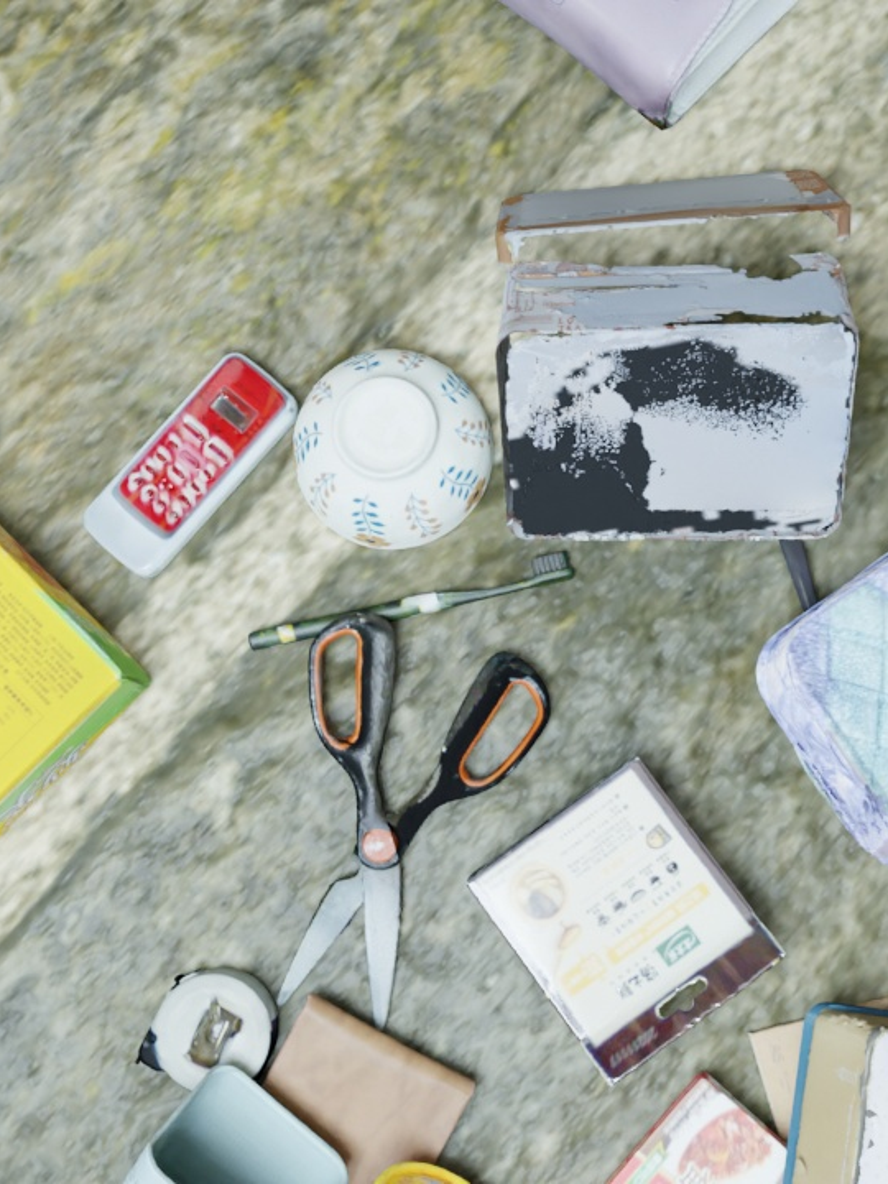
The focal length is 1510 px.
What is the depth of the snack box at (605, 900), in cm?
79.0
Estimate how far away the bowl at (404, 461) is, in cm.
83.1
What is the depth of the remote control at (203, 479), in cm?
85.7
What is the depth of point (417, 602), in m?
0.836
